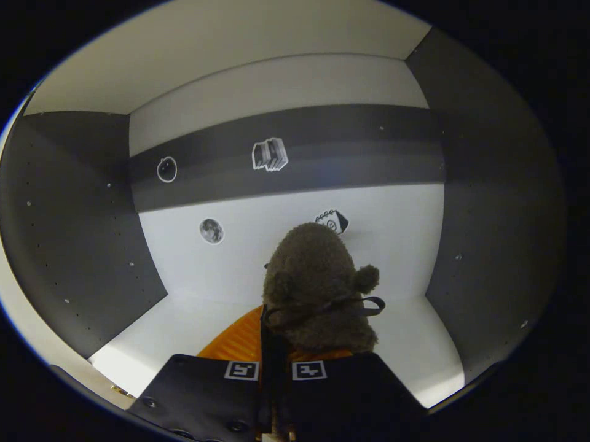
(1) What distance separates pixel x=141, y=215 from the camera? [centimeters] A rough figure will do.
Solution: 27
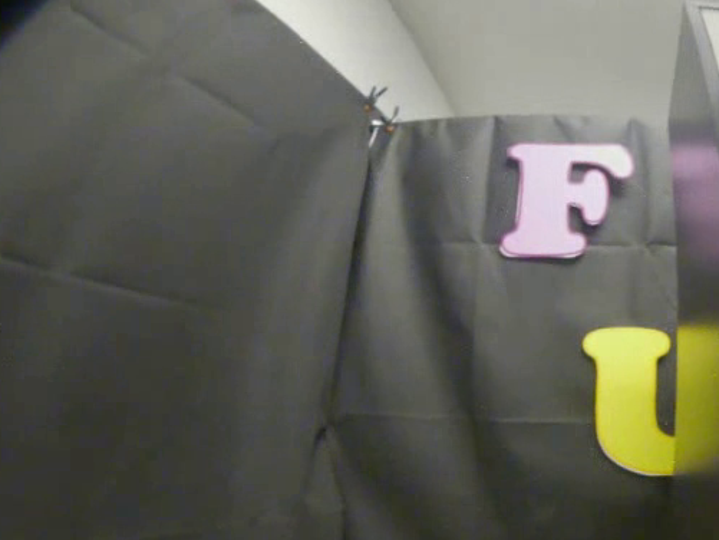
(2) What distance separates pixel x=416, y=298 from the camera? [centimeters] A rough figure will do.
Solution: 96
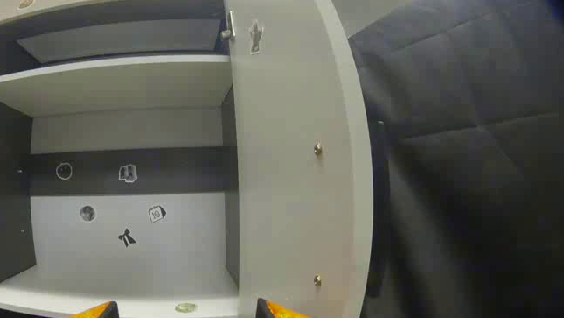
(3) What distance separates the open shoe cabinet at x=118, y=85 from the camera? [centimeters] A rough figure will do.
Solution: 44
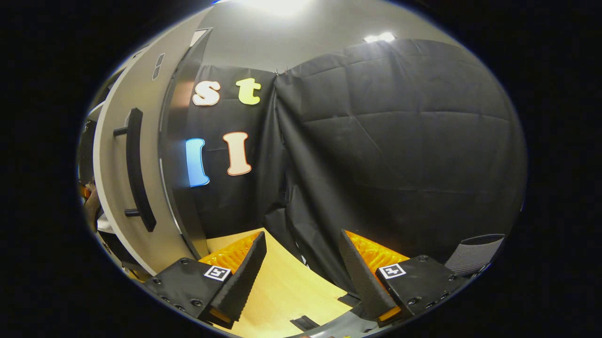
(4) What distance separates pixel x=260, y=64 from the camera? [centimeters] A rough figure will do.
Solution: 91
